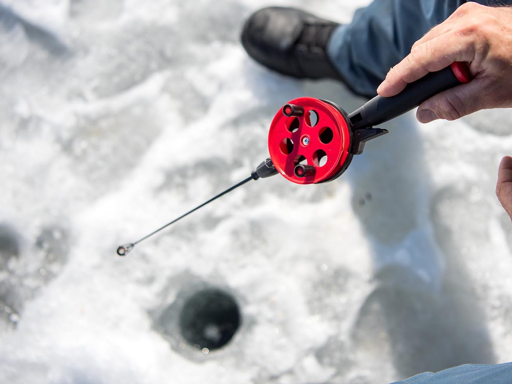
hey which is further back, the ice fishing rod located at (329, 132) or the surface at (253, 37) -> It's the surface at (253, 37).
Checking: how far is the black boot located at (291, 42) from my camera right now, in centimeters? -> I'd say 79.0 centimeters.
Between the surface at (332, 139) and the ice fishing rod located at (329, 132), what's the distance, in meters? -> It comes to 0.012 meters.
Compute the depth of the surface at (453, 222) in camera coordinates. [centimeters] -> Looks like 78.2 centimeters.
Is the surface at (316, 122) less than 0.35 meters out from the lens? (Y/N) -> N
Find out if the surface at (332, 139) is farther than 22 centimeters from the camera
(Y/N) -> Y
